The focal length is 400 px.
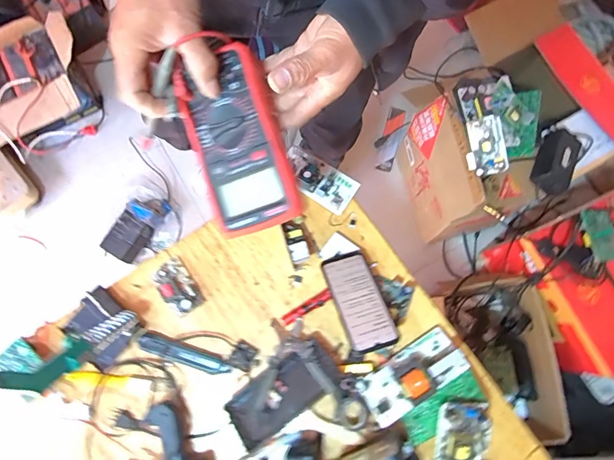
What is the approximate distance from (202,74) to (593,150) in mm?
1054

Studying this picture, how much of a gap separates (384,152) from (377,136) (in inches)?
2.36

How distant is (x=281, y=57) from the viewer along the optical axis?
432 mm

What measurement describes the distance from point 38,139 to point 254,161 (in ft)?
3.907

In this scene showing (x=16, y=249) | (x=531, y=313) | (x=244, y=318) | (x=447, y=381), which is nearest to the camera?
(x=447, y=381)

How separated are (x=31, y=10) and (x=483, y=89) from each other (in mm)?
1354

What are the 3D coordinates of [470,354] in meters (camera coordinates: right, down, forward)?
(0.271, 0.207, 0.660)

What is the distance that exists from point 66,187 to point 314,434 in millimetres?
1135

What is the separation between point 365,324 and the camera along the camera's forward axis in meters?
0.608

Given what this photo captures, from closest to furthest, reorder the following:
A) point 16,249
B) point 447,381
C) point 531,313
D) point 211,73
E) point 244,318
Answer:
1. point 211,73
2. point 447,381
3. point 244,318
4. point 531,313
5. point 16,249

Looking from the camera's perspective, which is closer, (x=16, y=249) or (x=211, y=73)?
(x=211, y=73)

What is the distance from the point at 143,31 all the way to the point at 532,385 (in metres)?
1.188

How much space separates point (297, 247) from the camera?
0.655 m

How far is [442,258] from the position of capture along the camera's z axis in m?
1.228

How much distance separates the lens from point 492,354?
3.669 ft

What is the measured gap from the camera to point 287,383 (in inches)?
25.40

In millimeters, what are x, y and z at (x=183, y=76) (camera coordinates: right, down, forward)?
(-118, -147, 381)

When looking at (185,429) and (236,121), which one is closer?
(236,121)

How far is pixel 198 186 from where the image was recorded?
47.70 inches

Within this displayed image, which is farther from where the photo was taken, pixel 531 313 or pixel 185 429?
pixel 531 313

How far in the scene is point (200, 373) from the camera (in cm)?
66.0

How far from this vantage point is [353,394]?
636 mm

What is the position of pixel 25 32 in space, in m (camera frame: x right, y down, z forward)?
(-0.816, -0.572, 1.155)
